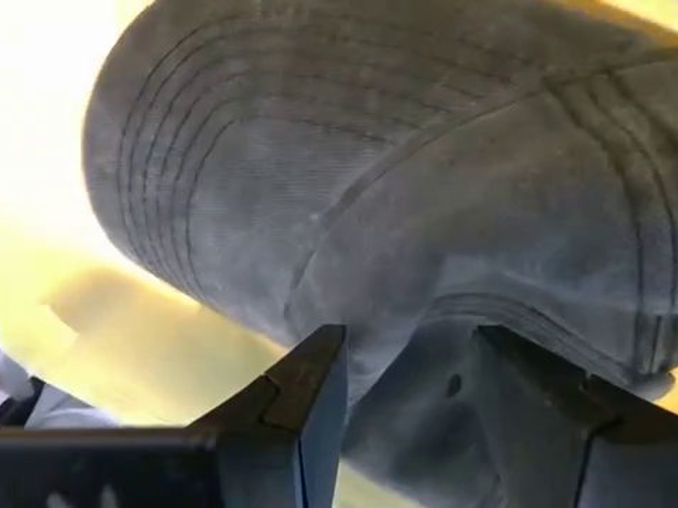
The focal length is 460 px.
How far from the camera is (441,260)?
9.7 cm

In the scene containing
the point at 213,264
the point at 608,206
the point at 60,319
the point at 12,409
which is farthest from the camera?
the point at 12,409

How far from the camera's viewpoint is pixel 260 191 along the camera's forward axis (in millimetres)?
118

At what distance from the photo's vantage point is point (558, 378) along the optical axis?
0.233 feet

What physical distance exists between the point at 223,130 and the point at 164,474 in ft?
0.316

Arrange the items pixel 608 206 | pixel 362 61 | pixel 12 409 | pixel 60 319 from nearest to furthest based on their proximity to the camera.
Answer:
1. pixel 608 206
2. pixel 362 61
3. pixel 60 319
4. pixel 12 409

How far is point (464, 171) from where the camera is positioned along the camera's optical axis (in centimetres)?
9.2

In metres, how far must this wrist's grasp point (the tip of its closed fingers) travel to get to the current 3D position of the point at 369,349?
0.011

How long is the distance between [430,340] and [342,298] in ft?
0.078

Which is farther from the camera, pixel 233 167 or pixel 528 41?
pixel 233 167

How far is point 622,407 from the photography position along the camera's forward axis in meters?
0.062

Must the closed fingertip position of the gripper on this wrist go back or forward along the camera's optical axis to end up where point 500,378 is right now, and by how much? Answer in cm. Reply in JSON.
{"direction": "back", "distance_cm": 2.4}

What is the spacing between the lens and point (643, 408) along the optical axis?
0.061m

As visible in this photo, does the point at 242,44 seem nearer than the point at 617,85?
No

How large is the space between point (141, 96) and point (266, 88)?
3.8cm

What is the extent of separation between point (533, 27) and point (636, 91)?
23 mm

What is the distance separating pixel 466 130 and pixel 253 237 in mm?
63

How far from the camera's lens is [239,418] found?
0.061 meters

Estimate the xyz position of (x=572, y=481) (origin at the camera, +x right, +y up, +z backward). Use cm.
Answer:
(3.3, -3.2, -6.1)

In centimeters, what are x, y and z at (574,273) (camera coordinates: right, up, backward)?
(4.5, -0.4, -8.5)

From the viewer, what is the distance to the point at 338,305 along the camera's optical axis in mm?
115

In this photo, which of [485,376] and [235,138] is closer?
[485,376]

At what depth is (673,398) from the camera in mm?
142

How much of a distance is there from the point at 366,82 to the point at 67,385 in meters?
0.158

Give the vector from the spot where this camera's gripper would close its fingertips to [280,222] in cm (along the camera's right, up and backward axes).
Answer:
(-3.2, 2.7, -1.1)

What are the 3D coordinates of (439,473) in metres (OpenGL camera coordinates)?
(0.027, -0.058, -0.118)

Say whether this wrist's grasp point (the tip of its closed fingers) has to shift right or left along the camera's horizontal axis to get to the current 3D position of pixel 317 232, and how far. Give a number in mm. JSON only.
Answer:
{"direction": "left", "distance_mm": 22}
